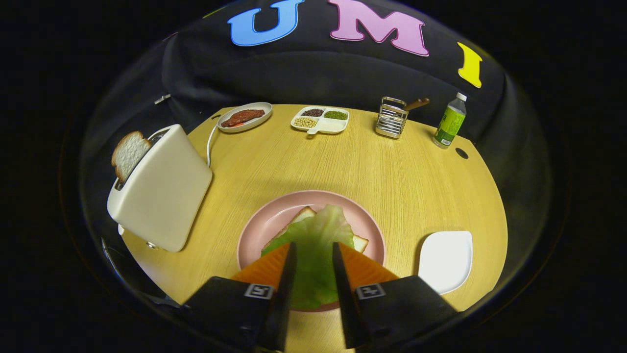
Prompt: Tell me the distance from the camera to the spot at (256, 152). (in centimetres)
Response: 37.5

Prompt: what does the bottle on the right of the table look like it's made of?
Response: It looks like clear plastic with a white cap.

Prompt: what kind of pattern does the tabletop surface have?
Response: light wood grain

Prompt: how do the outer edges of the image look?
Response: black, with fisheye vignetting

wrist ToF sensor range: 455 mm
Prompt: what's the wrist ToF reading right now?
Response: 455 mm

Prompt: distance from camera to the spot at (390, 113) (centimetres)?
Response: 35.5

